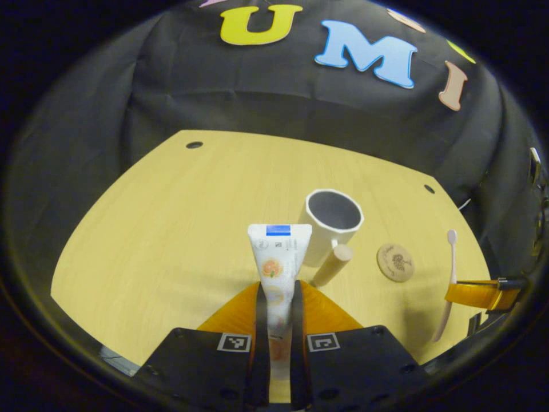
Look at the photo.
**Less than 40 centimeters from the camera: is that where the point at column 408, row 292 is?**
Yep

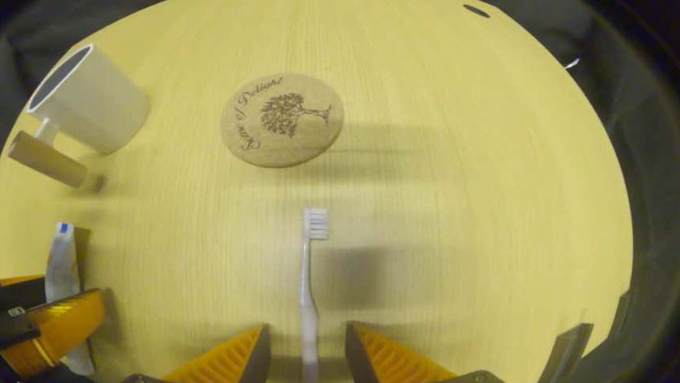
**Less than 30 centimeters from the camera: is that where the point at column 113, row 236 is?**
Yep

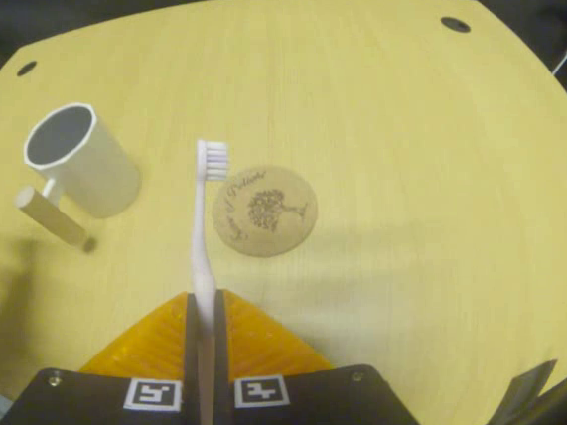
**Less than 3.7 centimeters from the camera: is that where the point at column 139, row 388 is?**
Nope

